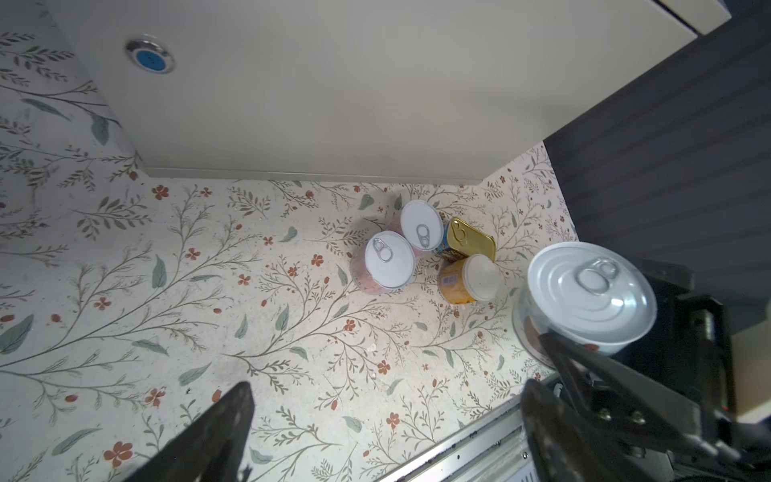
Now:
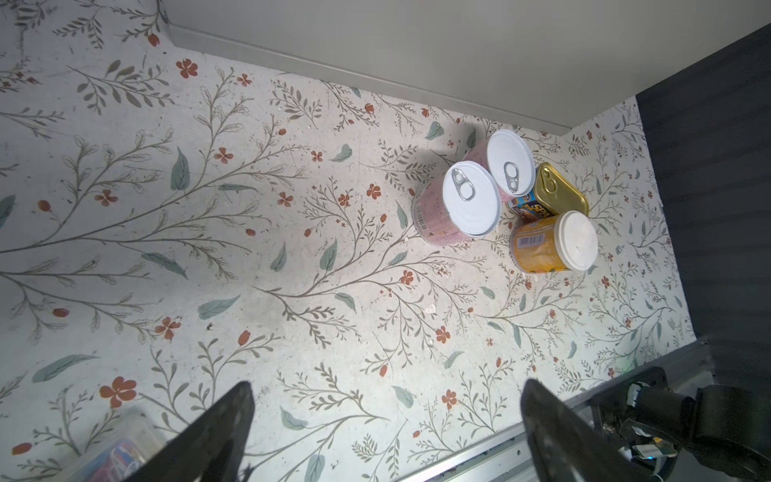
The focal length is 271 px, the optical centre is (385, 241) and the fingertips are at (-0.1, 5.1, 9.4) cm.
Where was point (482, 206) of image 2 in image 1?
[399, 264]
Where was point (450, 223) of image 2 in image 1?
[374, 281]
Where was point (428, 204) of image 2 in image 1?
[358, 266]
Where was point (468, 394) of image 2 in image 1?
[409, 413]
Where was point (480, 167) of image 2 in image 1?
[396, 234]
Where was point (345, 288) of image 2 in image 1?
[297, 342]
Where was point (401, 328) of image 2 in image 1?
[347, 367]
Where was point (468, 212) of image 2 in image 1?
[388, 271]
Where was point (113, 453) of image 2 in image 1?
out of view
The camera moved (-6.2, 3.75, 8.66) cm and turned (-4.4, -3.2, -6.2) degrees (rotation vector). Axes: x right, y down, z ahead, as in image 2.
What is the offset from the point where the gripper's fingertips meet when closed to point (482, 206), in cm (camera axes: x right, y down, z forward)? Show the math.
Match in image 1: (399, 264)
Lens distortion: small
Corrected for the turn = (399, 264) rotated by (4.4, 3.2, 6.2) degrees = (413, 245)
Parallax in x = 413 - 482 = -69 px
Pixels from centre = 413 - 385 = 28 px
Depth = (focal length · move right - pixels from centre · move ahead) / parallax = (271 · (-6.2) - 28 · 8.66) / (-69) = (-1680.2 - 242.48) / (-69) = -1922.68 / (-69) = 27.9 cm
Right of the camera ≈ 9.9 cm
Down from the camera ≈ -3.3 cm
From the fingertips = (right, down, depth) - fingertips = (9.9, -3.3, 27.9) - (-0.1, 5.1, 9.4) = (10.0, -8.4, 18.5) cm
If I closed now, would that point be between the fingertips? no
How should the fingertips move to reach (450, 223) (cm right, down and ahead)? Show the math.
Match in image 1: (374, 281)
Lens distortion: small
Corrected for the turn = (374, 281) rotated by (4.4, 3.2, 6.2) degrees = (386, 259)
Parallax in x = 386 - 450 = -64 px
Pixels from centre = 386 - 385 = 1 px
Depth = (focal length · move right - pixels from centre · move ahead) / parallax = (271 · (-6.2) - 1 · 8.66) / (-64) = (-1680.2 - 8.66) / (-64) = -1688.86 / (-64) = 26.4 cm
Right of the camera ≈ 6.3 cm
Down from the camera ≈ -1.6 cm
From the fingertips = (right, down, depth) - fingertips = (6.3, -1.6, 26.4) - (-0.1, 5.1, 9.4) = (6.4, -6.7, 17.0) cm
If I closed now, would that point be between the fingertips? no
